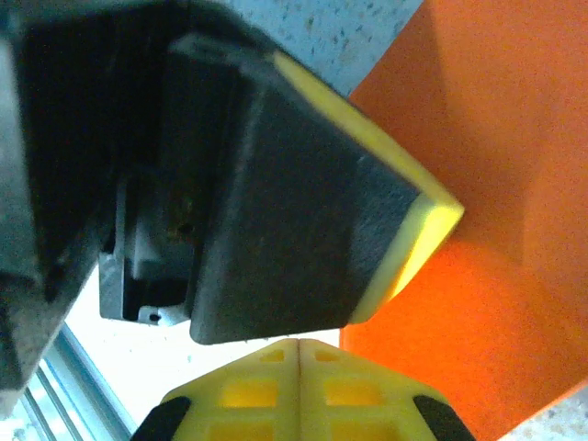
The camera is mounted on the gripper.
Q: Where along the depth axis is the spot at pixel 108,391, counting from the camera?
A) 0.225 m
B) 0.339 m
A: A
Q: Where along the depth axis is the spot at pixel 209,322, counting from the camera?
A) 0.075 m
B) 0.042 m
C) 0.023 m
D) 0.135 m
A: A
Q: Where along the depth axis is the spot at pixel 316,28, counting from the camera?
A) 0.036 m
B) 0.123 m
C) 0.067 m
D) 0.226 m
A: B
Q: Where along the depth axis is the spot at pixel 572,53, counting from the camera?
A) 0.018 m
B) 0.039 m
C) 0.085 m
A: C
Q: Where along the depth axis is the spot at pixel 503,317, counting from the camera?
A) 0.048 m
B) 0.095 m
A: B
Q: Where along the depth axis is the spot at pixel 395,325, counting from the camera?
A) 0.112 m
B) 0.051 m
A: A
